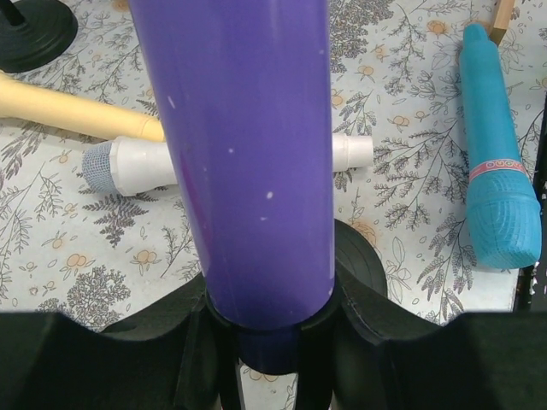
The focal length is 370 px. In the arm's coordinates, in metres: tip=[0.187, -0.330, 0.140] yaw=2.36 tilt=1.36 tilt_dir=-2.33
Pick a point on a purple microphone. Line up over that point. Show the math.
Purple microphone: pixel (238, 51)
Going straight down, the gripper lands at: (278, 255)
Gap right in the picture ~ 0.006 m (measured parallel to the ground, though from here the point appears left of the landing spot)
Gap up in the picture ~ -0.004 m
Picture right, in the arm's axes = (cos(yaw), sin(yaw)) = (cos(2.36), sin(2.36)) = (-0.710, 0.704)
Picture up, in the arm's axes = (-sin(yaw), cos(yaw)) = (-0.704, -0.710)
Move = gap right * picture right + gap up * picture up = 0.006 * (-0.710, 0.704) + (-0.004) * (-0.704, -0.710) = (-0.001, 0.007) m
Target = tip + move = (0.187, -0.330) + (-0.001, 0.007) = (0.186, -0.323) m
Distance to move = sqrt((-0.001)**2 + 0.007**2) = 0.007 m
Lined up already (within 0.02 m)? 0.007 < 0.02, so yes
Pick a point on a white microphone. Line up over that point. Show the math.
White microphone: pixel (126, 166)
Going straight down, the gripper lands at: (278, 255)
Gap right in the picture ~ -0.129 m
Gap up in the picture ~ 0.109 m
Picture right, in the arm's axes = (cos(yaw), sin(yaw)) = (cos(2.36), sin(2.36)) = (-0.710, 0.704)
Picture up, in the arm's axes = (-sin(yaw), cos(yaw)) = (-0.704, -0.710)
Move = gap right * picture right + gap up * picture up = -0.129 * (-0.710, 0.704) + 0.109 * (-0.704, -0.710) = (0.015, -0.168) m
Target = tip + move = (0.187, -0.330) + (0.015, -0.168) = (0.202, -0.498) m
Distance to move = sqrt(0.015**2 + (-0.168)**2) = 0.169 m
Lined up already (within 0.02 m)? 0.169 >= 0.02, so no
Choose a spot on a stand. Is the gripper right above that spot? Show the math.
Stand: pixel (26, 34)
Going straight down, the gripper lands at: (278, 255)
Gap right in the picture ~ -0.295 m
Gap up in the picture ~ 0.307 m
Picture right, in the arm's axes = (cos(yaw), sin(yaw)) = (cos(2.36), sin(2.36)) = (-0.710, 0.704)
Picture up, in the arm's axes = (-sin(yaw), cos(yaw)) = (-0.704, -0.710)
Move = gap right * picture right + gap up * picture up = -0.295 * (-0.710, 0.704) + 0.307 * (-0.704, -0.710) = (-0.007, -0.426) m
Target = tip + move = (0.187, -0.330) + (-0.007, -0.426) = (0.180, -0.756) m
Distance to move = sqrt((-0.007)**2 + (-0.426)**2) = 0.426 m
Lined up (within 0.02 m)? 0.426 >= 0.02, so no
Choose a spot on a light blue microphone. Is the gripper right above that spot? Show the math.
Light blue microphone: pixel (502, 204)
Going straight down, the gripper lands at: (278, 255)
Gap right in the picture ~ 0.137 m
Gap up in the picture ~ 0.060 m
Picture right, in the arm's axes = (cos(yaw), sin(yaw)) = (cos(2.36), sin(2.36)) = (-0.710, 0.704)
Picture up, in the arm's axes = (-sin(yaw), cos(yaw)) = (-0.704, -0.710)
Move = gap right * picture right + gap up * picture up = 0.137 * (-0.710, 0.704) + 0.060 * (-0.704, -0.710) = (-0.140, 0.054) m
Target = tip + move = (0.187, -0.330) + (-0.140, 0.054) = (0.047, -0.276) m
Distance to move = sqrt((-0.140)**2 + 0.054**2) = 0.150 m
Lined up (within 0.02 m)? 0.150 >= 0.02, so no
